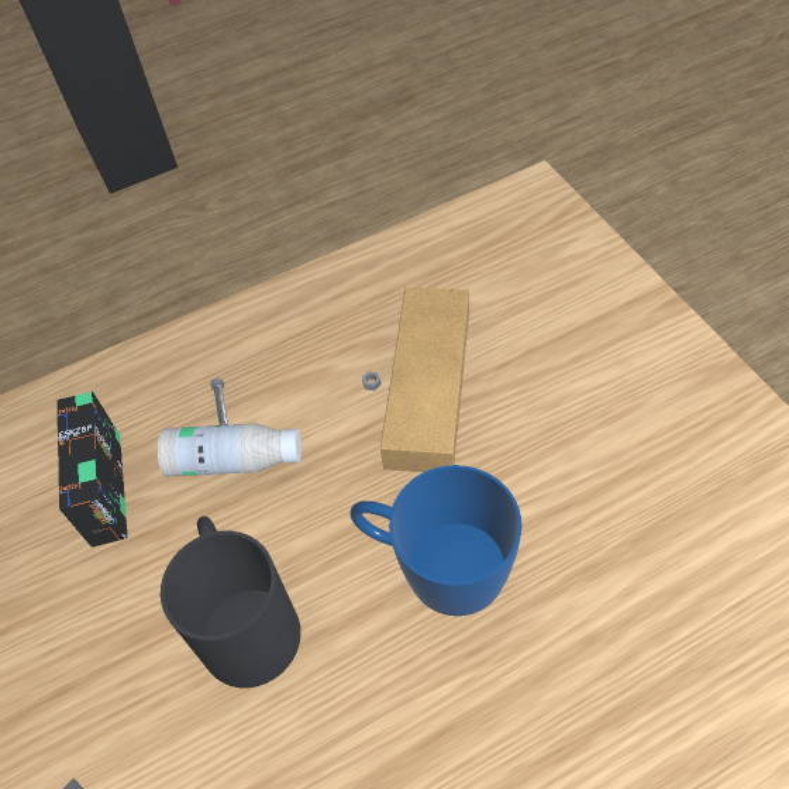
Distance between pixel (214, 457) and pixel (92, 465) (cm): 10.1 centimetres
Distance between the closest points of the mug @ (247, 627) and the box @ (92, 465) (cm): 8.7 centimetres
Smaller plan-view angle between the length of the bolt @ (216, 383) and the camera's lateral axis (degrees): 76 degrees
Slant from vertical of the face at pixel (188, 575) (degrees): 0 degrees
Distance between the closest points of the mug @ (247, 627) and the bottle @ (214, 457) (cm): 7.4 centimetres
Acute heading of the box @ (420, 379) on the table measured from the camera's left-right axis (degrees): 83 degrees
